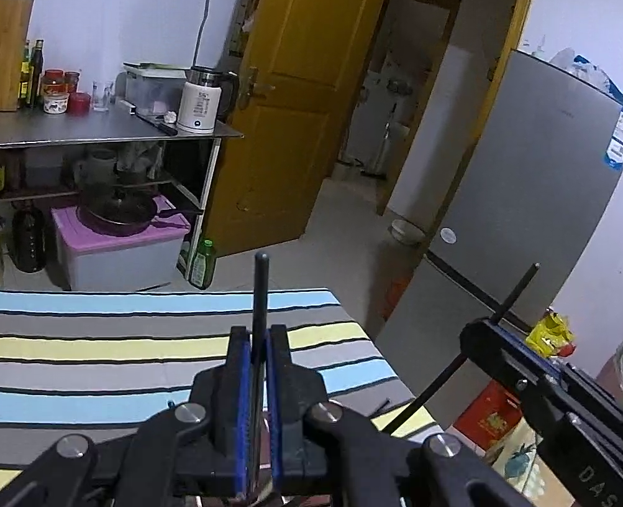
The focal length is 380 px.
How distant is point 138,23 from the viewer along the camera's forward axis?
49.76 inches

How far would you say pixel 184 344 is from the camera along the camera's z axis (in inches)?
20.37

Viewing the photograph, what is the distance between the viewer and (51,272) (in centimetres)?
137.3

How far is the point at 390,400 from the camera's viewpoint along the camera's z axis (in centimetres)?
54.8

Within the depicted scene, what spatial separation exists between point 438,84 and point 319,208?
4.656ft

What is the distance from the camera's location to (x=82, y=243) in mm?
1188

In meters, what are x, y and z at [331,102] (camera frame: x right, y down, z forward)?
(0.123, -0.801, 1.936)

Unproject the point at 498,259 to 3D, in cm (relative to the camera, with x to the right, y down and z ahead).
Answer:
(62.3, 2.5, 116.1)

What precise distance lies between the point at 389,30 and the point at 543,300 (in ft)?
10.666

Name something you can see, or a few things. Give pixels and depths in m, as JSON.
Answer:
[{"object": "open yellow door", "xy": [311, 60], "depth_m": 1.658}, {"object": "striped table", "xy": [43, 371], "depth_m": 0.373}, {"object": "grey fridge", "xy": [541, 215], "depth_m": 1.042}, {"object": "steel counter", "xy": [61, 134], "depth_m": 0.951}]

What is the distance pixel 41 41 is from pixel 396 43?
11.238 ft

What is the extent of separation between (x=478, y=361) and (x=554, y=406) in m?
0.046

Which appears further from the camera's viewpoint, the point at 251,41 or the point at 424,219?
the point at 424,219

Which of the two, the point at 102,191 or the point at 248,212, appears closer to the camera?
the point at 102,191

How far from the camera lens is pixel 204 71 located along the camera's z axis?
1219 millimetres

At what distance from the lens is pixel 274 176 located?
75.97 inches

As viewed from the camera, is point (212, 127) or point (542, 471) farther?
point (212, 127)

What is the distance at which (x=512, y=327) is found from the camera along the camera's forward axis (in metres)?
1.156
